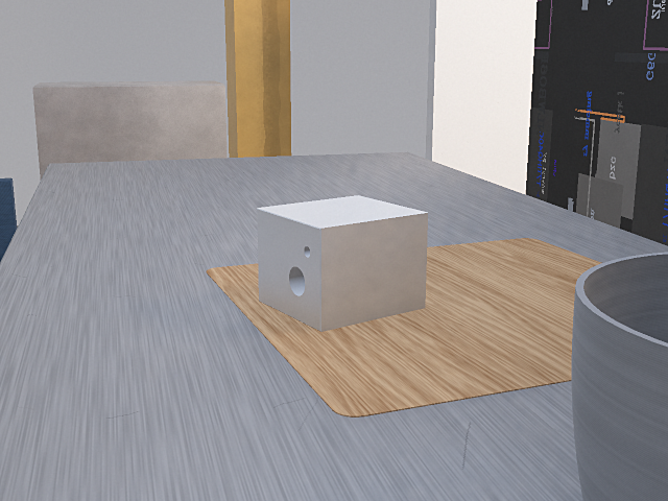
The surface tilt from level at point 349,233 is 90 deg.
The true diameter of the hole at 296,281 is 1.8 cm.
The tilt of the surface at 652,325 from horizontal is 87 deg.
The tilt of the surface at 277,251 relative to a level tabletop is 90 deg.
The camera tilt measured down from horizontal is 14 deg.
